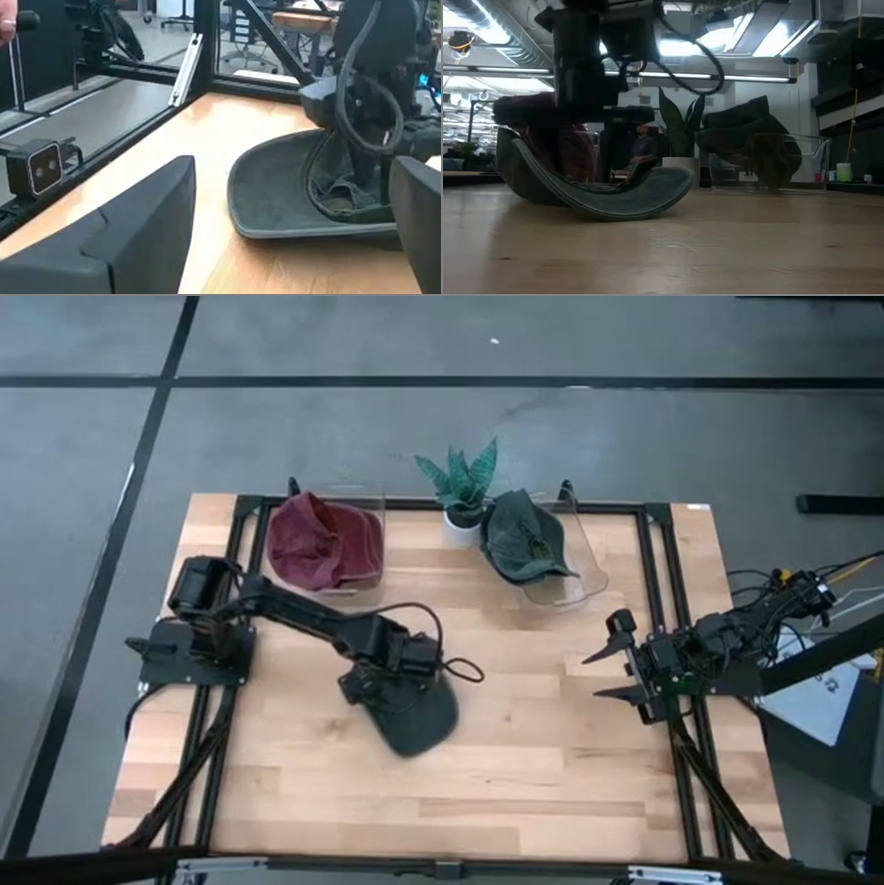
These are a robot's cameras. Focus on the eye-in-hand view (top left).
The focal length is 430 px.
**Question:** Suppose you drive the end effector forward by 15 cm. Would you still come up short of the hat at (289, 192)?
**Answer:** yes

